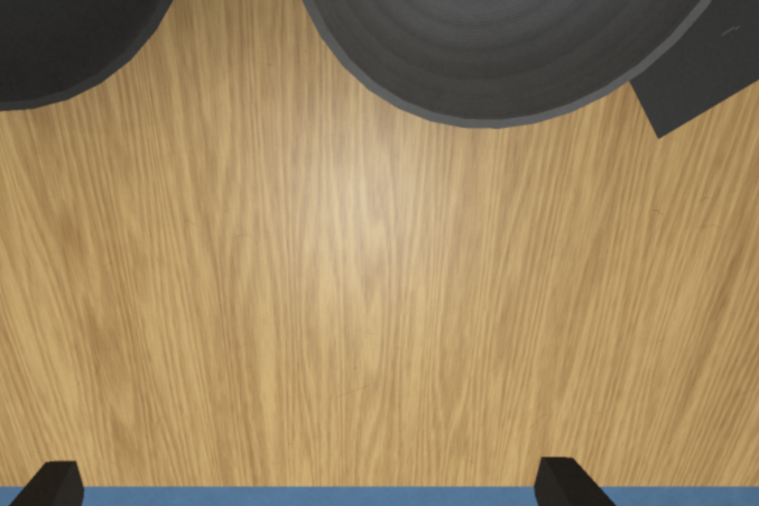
[INFO] lateral and vertical TCP move to the surface at (146, 485): 3 in left, 7 in down
[INFO] axial distance tip to the surface at (146, 485): 6 in
[INFO] forward TCP travel left to the surface at (646, 383): 5 in
[INFO] tool tip to the surface at (647, 460) along axis: 5 in
[INFO] the surface at (646, 383) lateral position vs fingertips: 7 in right
